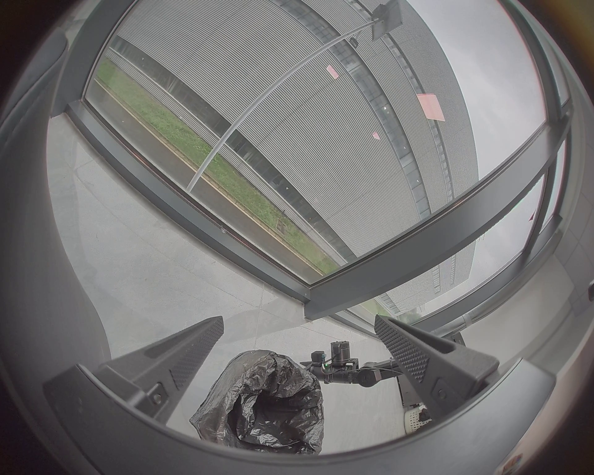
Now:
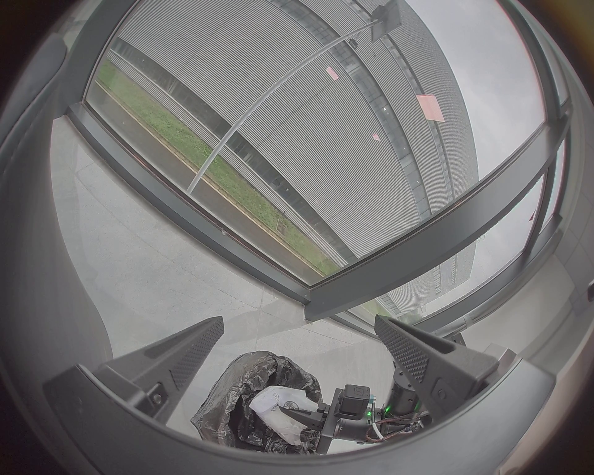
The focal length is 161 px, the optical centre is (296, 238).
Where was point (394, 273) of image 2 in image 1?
[393, 272]
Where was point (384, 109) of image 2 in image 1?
[384, 108]
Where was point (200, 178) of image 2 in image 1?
[200, 176]
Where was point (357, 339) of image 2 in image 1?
[357, 338]
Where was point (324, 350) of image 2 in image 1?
[324, 349]
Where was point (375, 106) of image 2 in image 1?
[375, 105]
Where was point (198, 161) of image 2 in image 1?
[198, 159]
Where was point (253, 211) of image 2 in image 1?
[252, 210]
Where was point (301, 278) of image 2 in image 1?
[301, 277]
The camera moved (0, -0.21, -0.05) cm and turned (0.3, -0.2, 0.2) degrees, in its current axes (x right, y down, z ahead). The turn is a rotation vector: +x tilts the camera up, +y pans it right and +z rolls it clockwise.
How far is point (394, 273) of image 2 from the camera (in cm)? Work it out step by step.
Same point in image 1: (393, 272)
Lens distortion: too large to triangulate
Depth ≈ 56.6 cm
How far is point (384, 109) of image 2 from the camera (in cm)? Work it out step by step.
Same point in image 1: (384, 108)
Lens distortion: too large to triangulate
Depth ≈ 34.0 cm
